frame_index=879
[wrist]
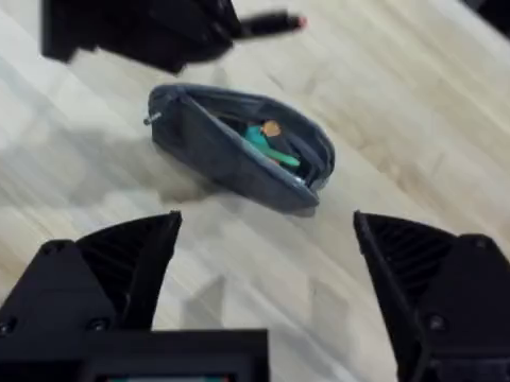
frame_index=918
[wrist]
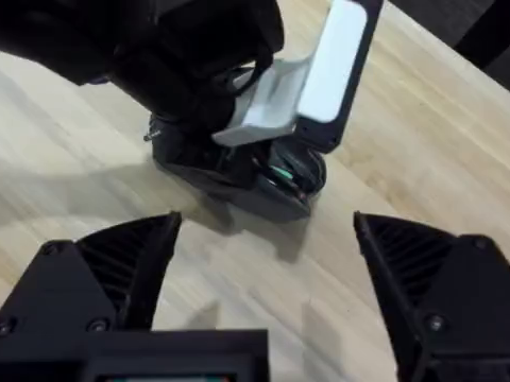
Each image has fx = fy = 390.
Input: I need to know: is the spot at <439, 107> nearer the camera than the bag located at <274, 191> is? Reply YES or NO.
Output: NO
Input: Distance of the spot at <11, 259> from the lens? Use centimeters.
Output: 46.8 cm
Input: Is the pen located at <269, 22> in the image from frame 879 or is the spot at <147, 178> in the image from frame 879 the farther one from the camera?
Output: the spot at <147, 178> in the image from frame 879
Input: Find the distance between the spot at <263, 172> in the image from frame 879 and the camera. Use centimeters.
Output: 44.0 cm
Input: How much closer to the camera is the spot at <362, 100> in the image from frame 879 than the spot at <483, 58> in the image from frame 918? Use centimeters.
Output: 106.5 cm
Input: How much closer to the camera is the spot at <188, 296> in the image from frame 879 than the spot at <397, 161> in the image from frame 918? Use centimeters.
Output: 11.2 cm
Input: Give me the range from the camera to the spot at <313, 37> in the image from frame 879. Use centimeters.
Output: 56.6 cm
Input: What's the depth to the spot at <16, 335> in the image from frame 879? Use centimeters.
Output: 10.8 cm
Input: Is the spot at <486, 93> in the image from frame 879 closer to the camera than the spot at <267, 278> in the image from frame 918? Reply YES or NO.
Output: NO
